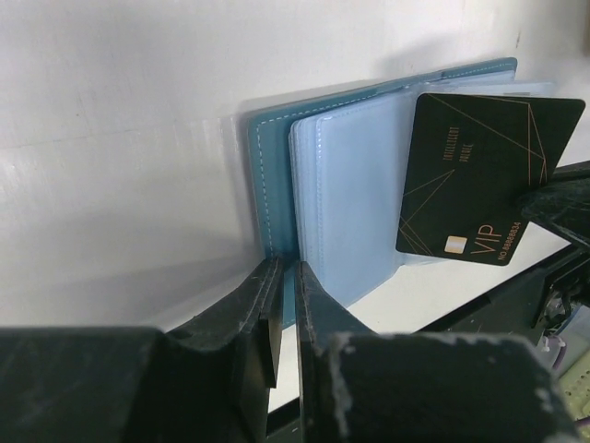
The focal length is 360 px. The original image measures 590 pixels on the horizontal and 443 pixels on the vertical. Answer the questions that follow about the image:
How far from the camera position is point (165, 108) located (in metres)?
0.111

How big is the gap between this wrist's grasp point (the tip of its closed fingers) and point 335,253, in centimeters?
2.5

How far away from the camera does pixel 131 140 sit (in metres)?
0.110

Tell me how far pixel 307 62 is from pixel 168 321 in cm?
11.2

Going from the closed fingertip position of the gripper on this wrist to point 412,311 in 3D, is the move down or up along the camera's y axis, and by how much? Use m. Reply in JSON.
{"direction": "down", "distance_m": 0.045}

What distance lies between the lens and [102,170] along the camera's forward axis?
10.9 cm

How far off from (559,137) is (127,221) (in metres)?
0.159

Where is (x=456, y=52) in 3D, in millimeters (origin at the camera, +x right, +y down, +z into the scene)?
(73, -78, 166)

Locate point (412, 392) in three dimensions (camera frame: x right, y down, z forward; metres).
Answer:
(0.010, 0.015, 0.031)

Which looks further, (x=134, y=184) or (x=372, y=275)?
(x=372, y=275)

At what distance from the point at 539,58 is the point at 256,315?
21.8 centimetres

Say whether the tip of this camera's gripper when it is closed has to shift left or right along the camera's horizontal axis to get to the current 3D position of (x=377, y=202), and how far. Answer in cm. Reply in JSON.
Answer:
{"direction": "right", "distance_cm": 4.1}

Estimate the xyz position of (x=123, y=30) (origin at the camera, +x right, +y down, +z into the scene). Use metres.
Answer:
(-0.048, -0.052, 0.097)

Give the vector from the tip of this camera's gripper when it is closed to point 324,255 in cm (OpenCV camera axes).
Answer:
(1.6, -0.1, 1.0)

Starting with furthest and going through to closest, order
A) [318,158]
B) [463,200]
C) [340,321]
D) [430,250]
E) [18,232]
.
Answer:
[430,250]
[463,200]
[318,158]
[18,232]
[340,321]

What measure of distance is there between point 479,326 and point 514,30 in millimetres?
240

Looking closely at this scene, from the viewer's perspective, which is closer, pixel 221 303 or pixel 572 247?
pixel 221 303

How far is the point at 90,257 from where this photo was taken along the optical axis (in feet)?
0.385

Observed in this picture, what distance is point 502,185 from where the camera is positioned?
0.501ft

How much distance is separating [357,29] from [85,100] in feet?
0.315

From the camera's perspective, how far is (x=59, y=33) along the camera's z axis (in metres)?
0.091

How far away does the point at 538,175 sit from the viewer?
14.4 centimetres

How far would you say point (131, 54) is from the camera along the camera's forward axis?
0.101m

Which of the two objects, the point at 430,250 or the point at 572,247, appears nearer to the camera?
the point at 430,250

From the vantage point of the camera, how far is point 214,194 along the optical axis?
131mm

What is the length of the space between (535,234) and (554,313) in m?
0.146

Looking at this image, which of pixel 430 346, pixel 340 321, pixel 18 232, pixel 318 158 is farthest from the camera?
pixel 318 158
